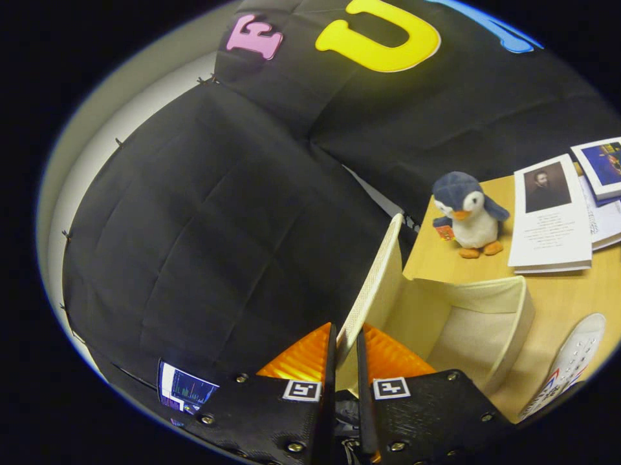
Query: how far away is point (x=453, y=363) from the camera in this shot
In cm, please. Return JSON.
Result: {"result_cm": 25.0}
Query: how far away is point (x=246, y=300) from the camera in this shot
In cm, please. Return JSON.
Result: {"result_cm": 78.9}
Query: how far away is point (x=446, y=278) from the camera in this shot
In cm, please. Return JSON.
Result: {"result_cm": 44.5}
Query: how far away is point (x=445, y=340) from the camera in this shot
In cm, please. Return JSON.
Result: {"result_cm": 30.4}
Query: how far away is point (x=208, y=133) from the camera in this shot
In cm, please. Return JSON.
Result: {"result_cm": 81.2}
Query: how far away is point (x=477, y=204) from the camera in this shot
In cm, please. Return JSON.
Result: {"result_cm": 29.4}
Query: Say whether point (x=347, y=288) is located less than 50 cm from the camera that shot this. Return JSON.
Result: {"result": false}
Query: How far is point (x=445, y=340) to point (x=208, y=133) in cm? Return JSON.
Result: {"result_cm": 119.6}
